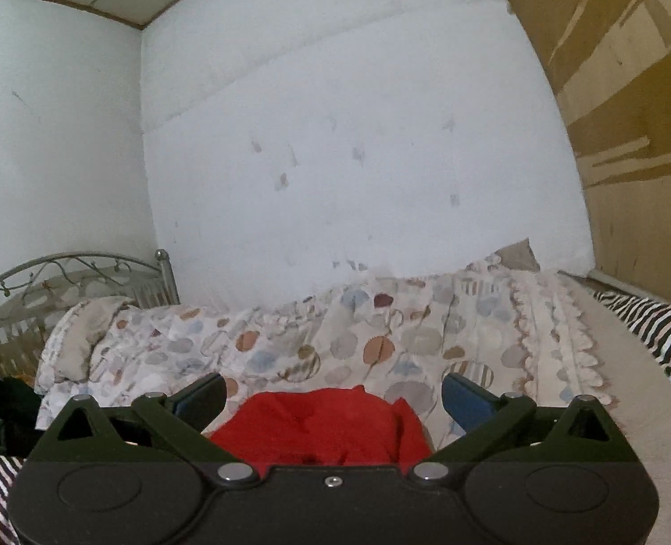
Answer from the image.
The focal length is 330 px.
Tell me the distance from the viewpoint to the metal headboard at column 62, row 273. Use cm.
125.8
How far away does the spot at column 368, row 184 sit from the point where this was shot (cm)?
148.3
Check which of the pillow at column 80, row 335 and the white wall at column 330, row 166 is farther from the camera.
white wall
Guess how far the spot at column 448, row 361 is from the lens. Use cm.
49.5
Tell me which of the spot at column 175, row 362 and the spot at column 114, row 533 is more distant from the lens.
spot at column 175, row 362
Work out which of the spot at column 442, row 361 and the spot at column 549, row 466 is closer to the camera.
spot at column 549, row 466
Say the depth of the spot at column 311, row 89. Use cm.
150.1
Not the pixel distance, the real one: how far is the pillow at column 80, row 335 from the metal headboard at column 62, row 273 (cm)?
73.8
